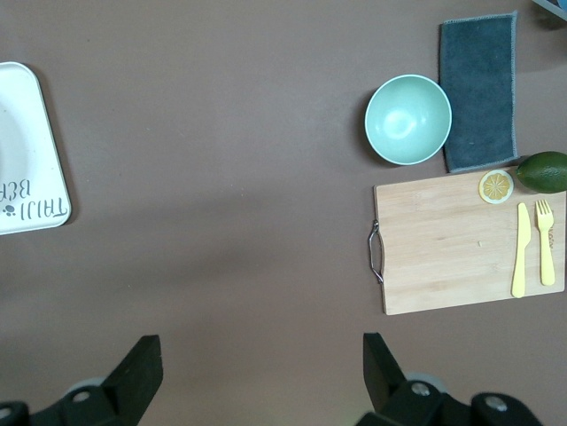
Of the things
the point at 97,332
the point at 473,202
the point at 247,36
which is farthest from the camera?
the point at 97,332

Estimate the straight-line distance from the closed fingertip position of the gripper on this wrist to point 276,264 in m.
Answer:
0.45

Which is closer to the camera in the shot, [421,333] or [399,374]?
[399,374]

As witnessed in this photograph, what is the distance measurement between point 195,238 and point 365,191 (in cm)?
30.5

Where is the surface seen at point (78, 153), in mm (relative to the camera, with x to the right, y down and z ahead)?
(-346, -101, 568)

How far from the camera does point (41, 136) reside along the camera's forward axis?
55.8 cm

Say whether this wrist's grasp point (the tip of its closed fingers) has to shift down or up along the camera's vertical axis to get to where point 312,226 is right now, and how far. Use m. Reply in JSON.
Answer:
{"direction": "up", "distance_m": 0.038}

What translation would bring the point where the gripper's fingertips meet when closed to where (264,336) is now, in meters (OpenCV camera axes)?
(-0.028, 0.166, 0.469)

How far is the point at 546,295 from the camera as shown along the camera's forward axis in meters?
0.63

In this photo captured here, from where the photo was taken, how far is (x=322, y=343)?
637 mm

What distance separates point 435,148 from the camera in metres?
0.53

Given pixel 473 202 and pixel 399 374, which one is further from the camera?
pixel 473 202

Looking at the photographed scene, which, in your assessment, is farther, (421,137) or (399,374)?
(421,137)

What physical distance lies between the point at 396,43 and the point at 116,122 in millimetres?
473

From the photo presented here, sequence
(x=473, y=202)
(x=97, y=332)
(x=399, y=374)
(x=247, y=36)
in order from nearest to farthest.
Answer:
(x=399, y=374) < (x=247, y=36) < (x=473, y=202) < (x=97, y=332)

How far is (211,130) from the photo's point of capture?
56.5 cm

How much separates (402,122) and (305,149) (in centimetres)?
16.4

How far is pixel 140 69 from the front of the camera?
54.6 cm

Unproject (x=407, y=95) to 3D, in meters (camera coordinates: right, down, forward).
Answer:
(0.194, -0.188, 0.541)

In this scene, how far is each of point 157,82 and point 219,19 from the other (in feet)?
0.46

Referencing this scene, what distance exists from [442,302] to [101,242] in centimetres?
61.6

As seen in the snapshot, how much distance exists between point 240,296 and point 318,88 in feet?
1.26

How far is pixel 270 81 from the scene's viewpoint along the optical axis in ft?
1.81

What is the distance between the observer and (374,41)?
1.790ft

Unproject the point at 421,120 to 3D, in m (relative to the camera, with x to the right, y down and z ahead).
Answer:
(0.219, -0.152, 0.552)

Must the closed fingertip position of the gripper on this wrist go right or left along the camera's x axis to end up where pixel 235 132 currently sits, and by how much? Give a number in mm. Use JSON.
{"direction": "left", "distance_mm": 72}

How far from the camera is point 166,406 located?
0.66 m
